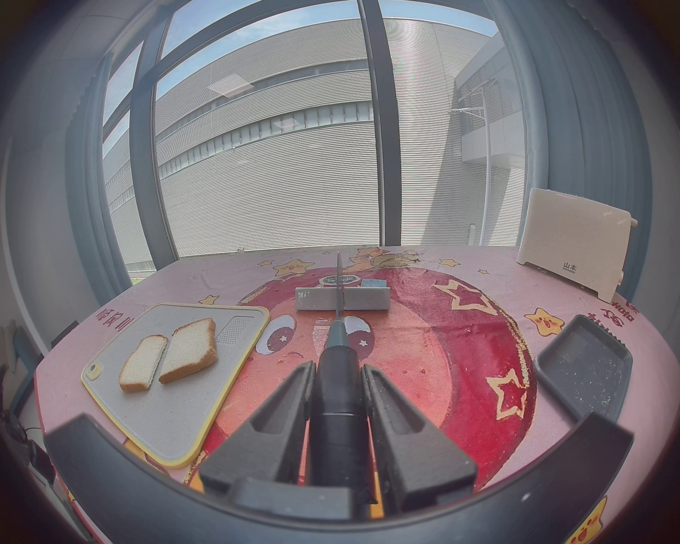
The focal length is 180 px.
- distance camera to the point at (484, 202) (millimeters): 660
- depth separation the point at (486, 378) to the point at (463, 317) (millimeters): 73
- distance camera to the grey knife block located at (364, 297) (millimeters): 215
